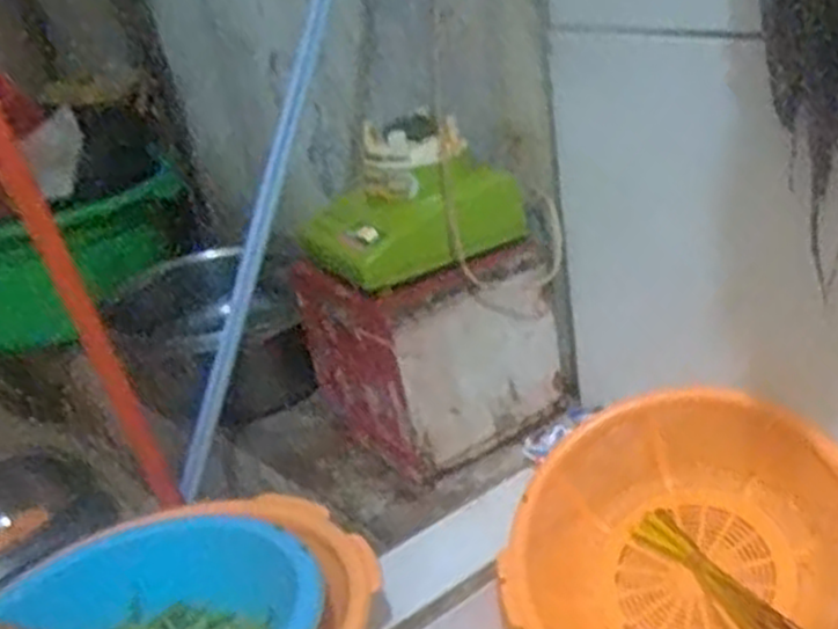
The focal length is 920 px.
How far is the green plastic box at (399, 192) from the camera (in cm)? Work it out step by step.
Opposite edges: (298, 235), (529, 234)
Physical size ≈ 22.1 cm
Size in pixels = √((529 - 298)² + (235 - 234)²) = 231 px
Distance from the camera = focal length · physical size / size in pixels = 920 · 22.1 / 231 = 88.0 cm
